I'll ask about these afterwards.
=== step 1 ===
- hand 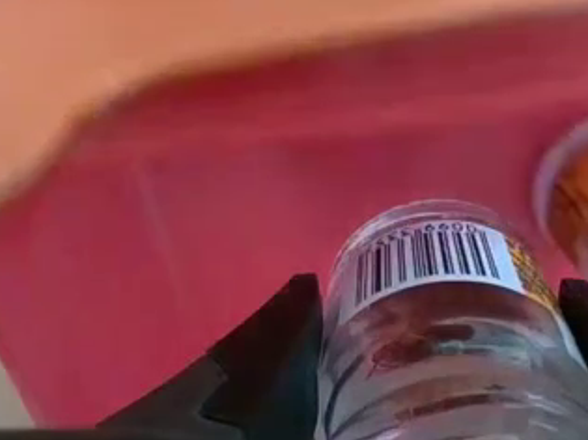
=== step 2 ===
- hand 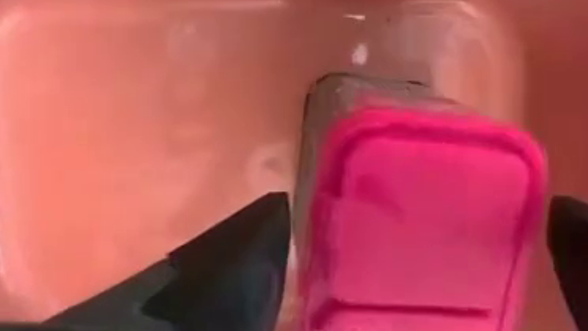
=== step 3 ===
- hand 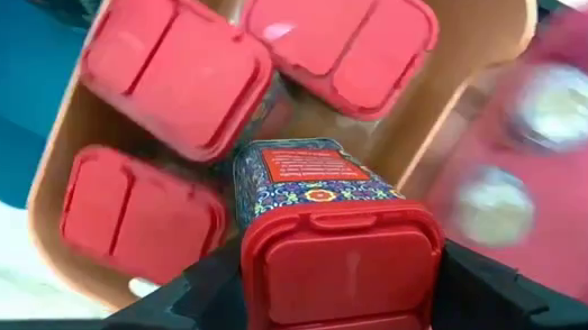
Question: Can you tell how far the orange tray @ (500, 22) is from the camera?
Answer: approximately 150 mm

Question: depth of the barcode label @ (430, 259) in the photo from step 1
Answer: approximately 88 mm

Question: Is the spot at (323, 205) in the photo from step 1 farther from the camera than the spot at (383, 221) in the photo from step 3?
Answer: yes

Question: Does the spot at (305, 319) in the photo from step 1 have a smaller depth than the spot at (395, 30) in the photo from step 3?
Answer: yes

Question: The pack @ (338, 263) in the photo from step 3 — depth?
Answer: approximately 75 mm

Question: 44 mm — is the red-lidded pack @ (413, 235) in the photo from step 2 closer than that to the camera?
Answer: no

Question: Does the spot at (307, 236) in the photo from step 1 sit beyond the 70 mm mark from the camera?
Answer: yes

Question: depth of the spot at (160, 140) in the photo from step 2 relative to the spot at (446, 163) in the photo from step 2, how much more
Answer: approximately 84 mm

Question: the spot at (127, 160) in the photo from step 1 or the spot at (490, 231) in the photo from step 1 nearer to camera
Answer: the spot at (490, 231) in the photo from step 1

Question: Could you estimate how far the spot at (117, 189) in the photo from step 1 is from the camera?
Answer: approximately 151 mm

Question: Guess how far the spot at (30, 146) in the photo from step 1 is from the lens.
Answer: approximately 146 mm

